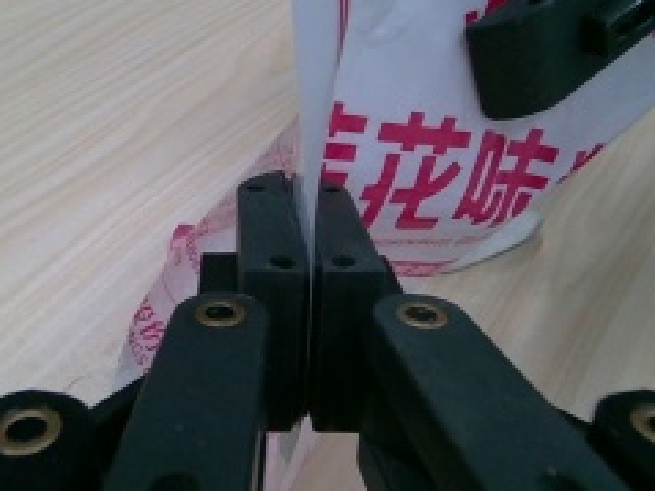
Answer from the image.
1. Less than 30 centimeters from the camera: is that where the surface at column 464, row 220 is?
Yes.
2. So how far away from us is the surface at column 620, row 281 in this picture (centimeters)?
27.0
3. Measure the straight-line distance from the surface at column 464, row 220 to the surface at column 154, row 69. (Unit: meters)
0.212
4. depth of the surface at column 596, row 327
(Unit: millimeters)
251
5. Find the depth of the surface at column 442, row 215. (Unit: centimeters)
16.9
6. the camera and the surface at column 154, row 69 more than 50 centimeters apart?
No.
